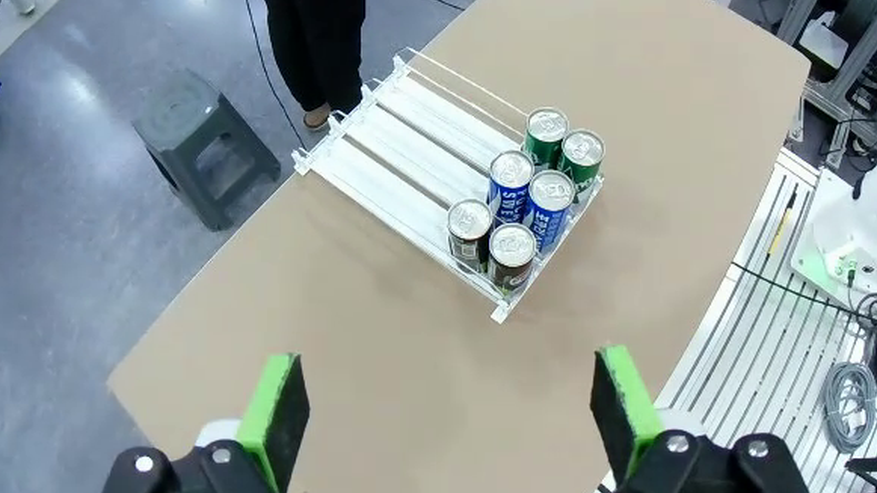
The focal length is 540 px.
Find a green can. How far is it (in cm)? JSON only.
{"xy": [584, 150], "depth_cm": 62.3}
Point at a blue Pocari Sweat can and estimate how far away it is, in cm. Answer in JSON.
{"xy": [510, 172], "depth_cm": 61.6}
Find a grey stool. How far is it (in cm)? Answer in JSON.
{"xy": [187, 115], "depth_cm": 146.6}
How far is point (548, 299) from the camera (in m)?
0.69
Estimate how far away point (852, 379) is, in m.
0.71
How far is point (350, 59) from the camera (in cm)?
149.6
